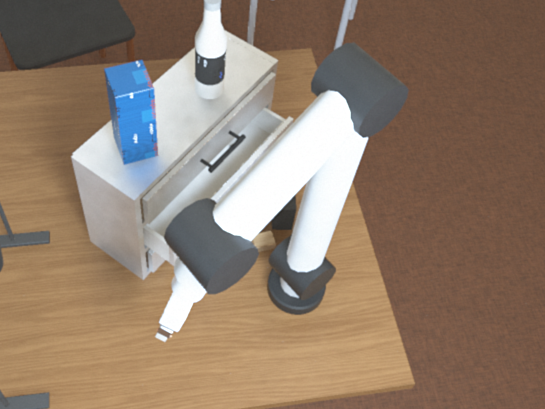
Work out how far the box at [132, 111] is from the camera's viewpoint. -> 1.18m
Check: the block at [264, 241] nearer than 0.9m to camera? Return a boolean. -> false
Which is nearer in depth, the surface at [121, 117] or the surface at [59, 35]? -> the surface at [121, 117]
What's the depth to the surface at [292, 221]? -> 1.58m
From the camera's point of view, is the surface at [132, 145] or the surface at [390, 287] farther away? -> the surface at [390, 287]
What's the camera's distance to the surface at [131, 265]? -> 1.49m
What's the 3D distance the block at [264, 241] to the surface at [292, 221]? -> 0.08m
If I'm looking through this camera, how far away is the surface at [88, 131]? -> 1.72m
